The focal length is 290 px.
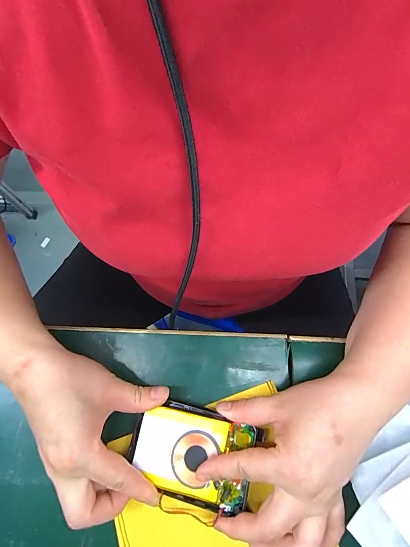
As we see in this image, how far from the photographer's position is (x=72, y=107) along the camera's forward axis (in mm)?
149

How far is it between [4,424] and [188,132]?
31.1cm

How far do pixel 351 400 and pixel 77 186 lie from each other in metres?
0.25

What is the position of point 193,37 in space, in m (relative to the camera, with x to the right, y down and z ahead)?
(-0.005, -0.105, 0.130)

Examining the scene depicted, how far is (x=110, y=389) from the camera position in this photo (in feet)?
0.79

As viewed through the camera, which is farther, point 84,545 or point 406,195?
point 84,545

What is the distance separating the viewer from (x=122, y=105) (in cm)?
14.9

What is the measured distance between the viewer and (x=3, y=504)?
0.855ft

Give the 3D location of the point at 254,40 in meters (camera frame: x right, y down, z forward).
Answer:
(0.022, -0.106, 0.133)

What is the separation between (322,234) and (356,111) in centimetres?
8.3

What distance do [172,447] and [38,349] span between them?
13.9 centimetres

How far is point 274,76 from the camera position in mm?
146

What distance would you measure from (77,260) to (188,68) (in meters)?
0.46

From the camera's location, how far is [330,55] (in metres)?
0.14

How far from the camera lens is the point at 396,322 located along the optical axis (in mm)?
243

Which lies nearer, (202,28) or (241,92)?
(202,28)

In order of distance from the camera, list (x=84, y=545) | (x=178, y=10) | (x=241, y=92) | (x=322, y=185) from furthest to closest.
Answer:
(x=84, y=545), (x=322, y=185), (x=241, y=92), (x=178, y=10)

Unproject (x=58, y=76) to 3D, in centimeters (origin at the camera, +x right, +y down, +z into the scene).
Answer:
(-7.0, -9.4, 14.0)

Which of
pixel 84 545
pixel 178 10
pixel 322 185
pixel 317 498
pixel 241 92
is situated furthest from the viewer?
pixel 84 545

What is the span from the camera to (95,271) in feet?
1.78

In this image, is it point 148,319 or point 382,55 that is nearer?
point 382,55

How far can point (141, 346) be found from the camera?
29.6 centimetres

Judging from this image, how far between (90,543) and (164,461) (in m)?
0.09
